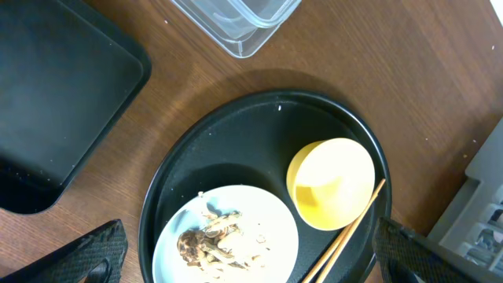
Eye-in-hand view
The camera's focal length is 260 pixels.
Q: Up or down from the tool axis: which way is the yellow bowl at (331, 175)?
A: down
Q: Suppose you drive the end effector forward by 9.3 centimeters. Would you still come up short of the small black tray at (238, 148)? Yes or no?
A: Yes.
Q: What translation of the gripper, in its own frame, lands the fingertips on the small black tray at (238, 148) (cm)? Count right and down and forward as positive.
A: [-1.9, 7.7, 21.6]
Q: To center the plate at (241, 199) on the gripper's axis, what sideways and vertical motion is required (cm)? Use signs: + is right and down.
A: [-1.5, 13.8]
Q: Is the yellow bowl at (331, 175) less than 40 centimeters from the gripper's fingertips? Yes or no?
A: Yes.
